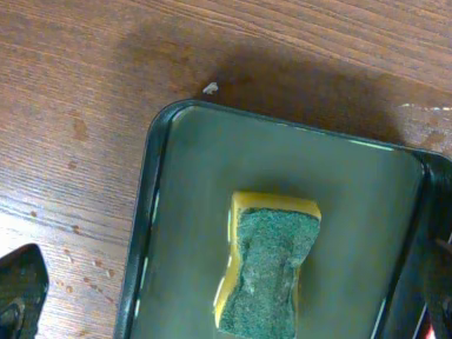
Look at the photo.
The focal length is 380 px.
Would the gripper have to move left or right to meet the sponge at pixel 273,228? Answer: right
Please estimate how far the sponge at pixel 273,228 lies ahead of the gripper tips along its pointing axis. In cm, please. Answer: 11.0cm
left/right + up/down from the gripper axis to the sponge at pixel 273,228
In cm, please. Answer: 2.3cm to the right, 8.4cm down
